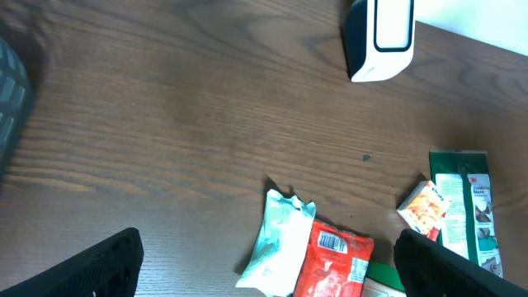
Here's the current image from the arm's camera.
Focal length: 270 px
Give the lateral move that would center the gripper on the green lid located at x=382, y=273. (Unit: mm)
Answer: Right: 166 millimeters.
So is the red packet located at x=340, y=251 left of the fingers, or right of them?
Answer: Right.
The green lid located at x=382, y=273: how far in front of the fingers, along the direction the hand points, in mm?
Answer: Approx. 192 millimeters.
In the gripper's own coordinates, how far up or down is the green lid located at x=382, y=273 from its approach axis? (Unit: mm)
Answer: Down: 254 millimeters.
